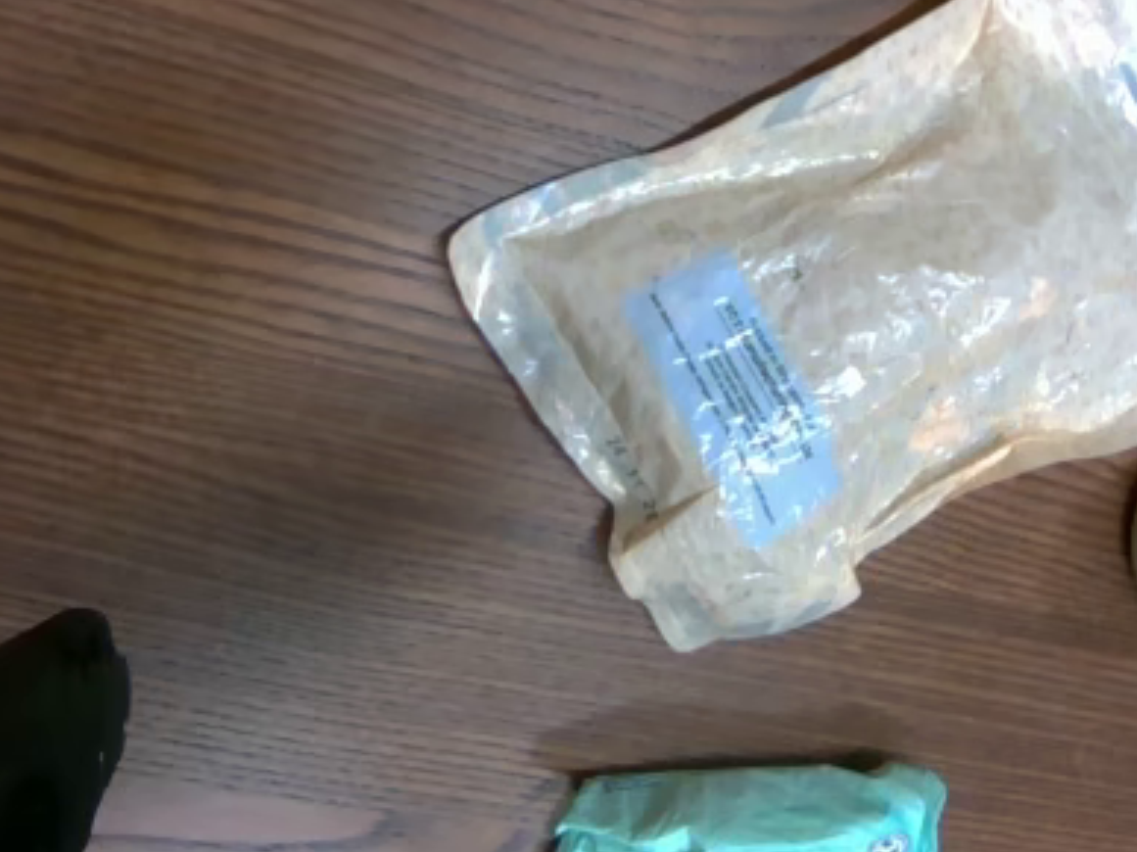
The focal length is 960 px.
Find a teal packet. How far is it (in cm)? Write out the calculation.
Location: (777, 812)
Edge pixels: (568, 810), (938, 810)
Size in pixels = 938 − 568 = 370 px
True size ≈ 11.2 cm
Distance from the camera = focal length × true size / size in pixels = 960 × 11.2 / 370 = 29.1 cm
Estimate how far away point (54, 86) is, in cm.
24.2
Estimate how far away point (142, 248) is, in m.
0.249
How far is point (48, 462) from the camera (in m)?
0.247
